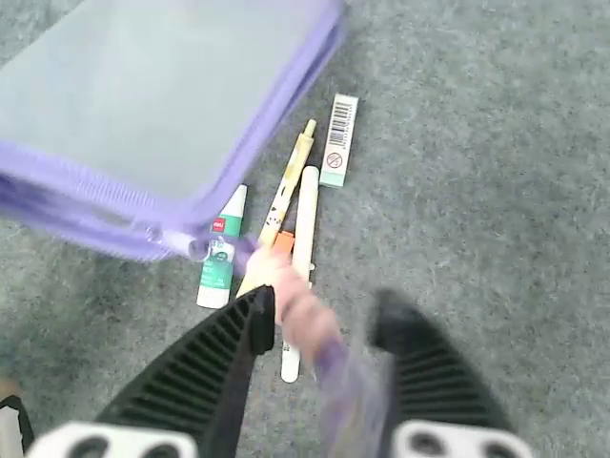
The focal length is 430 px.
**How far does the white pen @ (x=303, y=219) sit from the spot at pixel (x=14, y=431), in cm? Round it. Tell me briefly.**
The distance from the spot at pixel (x=14, y=431) to the white pen @ (x=303, y=219) is 24 cm.

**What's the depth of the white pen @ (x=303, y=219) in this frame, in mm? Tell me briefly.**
From where the picture was taken, the white pen @ (x=303, y=219) is about 287 mm away.

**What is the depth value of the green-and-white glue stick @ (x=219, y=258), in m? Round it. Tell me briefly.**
The z-distance from the camera to the green-and-white glue stick @ (x=219, y=258) is 0.28 m.

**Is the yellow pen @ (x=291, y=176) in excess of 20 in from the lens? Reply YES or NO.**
NO

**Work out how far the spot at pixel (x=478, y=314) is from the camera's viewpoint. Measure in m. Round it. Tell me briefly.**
The spot at pixel (x=478, y=314) sits 0.29 m from the camera.

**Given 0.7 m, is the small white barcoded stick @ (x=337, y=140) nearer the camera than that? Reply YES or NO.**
YES

